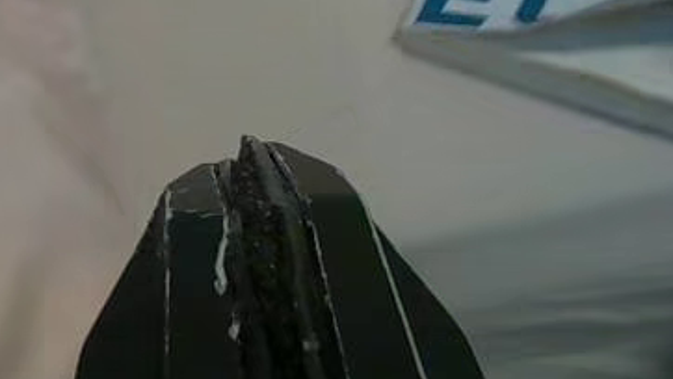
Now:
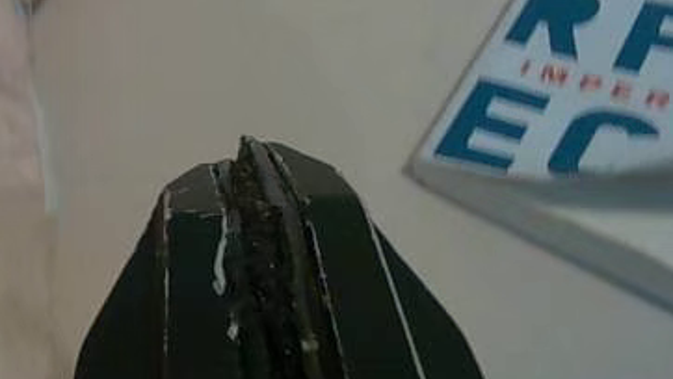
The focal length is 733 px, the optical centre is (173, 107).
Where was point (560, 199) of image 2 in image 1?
[527, 45]
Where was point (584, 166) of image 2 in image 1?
[545, 15]
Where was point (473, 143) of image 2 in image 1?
[448, 9]
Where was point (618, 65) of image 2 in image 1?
out of view
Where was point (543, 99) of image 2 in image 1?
out of view
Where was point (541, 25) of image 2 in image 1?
out of view
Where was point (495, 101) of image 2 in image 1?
out of view
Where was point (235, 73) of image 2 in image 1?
out of view
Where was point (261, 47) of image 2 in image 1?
out of view
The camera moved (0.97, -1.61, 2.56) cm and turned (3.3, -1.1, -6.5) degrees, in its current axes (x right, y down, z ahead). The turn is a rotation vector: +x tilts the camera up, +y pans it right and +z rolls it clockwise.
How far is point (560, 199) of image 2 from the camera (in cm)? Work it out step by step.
Same point in image 1: (527, 45)
Lens distortion: small
Corrected for the turn = (527, 45) rotated by (-3.3, 1.1, 6.5) degrees = (546, 128)
Disparity in y = 128 - 199 = -71 px
Pixels from centre = 128 - 107 = 21 px
Depth = (focal length × move down - pixels from centre × move ahead) / disparity = (733 × (-1.61) - 21 × 2.56) / (-71) = (-1180.13 - 53.76) / (-71) = -1233.89 / (-71) = 17.4 cm
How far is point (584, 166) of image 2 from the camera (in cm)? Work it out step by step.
Same point in image 1: (545, 15)
Lens distortion: small
Corrected for the turn = (545, 15) rotated by (-3.3, 1.1, 6.5) degrees = (567, 100)
Disparity in y = 100 - 166 = -66 px
Pixels from centre = 100 - 107 = -7 px
Depth = (focal length × move down - pixels from centre × move ahead) / disparity = (733 × (-1.61) - (-7) × 2.56) / (-66) = (-1180.13 - (-17.92)) / (-66) = -1162.21 / (-66) = 17.6 cm
